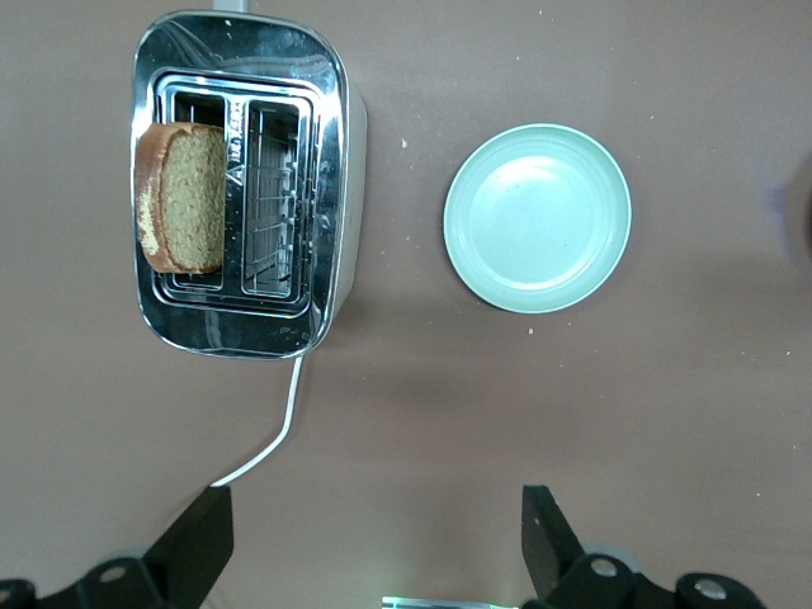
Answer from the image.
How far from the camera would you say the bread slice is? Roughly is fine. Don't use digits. Thirty-two centimetres
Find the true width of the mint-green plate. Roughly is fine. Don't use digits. Twenty centimetres
